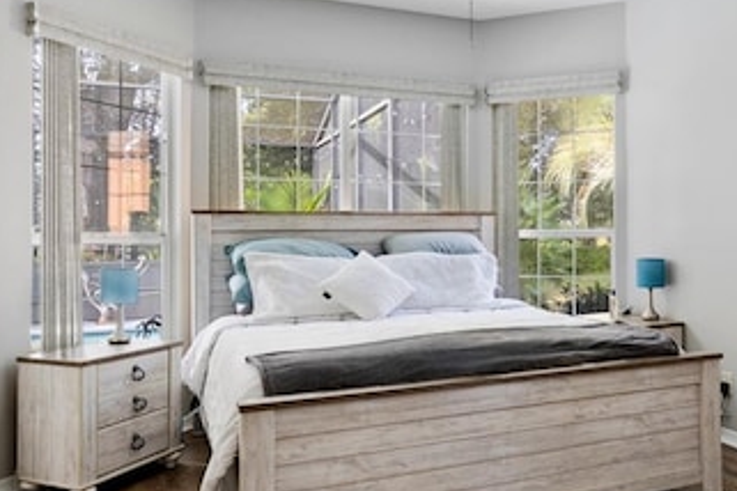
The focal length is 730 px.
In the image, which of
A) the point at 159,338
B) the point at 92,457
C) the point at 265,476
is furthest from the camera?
the point at 159,338

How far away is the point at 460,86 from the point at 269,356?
116 inches

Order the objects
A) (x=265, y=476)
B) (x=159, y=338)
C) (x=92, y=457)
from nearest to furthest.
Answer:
(x=265, y=476), (x=92, y=457), (x=159, y=338)

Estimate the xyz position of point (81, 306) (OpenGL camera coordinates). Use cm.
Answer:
(-137, -30, -387)

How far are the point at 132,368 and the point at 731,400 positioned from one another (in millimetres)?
3043

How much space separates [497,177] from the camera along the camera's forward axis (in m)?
4.97

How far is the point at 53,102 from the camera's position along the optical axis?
12.5 ft

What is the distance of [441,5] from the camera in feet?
15.8

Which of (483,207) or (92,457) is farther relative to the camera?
(483,207)

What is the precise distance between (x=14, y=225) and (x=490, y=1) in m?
2.99

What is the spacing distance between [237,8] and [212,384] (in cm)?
249

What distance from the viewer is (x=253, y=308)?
402 cm

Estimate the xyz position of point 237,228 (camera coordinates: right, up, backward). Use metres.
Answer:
(-0.73, 0.10, -4.46)

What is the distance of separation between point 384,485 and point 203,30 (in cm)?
314

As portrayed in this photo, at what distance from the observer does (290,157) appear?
4814 millimetres

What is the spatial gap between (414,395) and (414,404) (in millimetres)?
31

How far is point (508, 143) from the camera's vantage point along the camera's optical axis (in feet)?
16.3

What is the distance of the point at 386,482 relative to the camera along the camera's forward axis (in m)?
2.50

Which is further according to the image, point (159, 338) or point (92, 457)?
point (159, 338)

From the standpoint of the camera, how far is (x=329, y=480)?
2.44m

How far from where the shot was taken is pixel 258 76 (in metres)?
4.64

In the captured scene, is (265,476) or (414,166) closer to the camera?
(265,476)

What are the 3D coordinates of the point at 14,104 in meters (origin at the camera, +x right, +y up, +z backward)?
(-1.57, 0.65, -3.63)
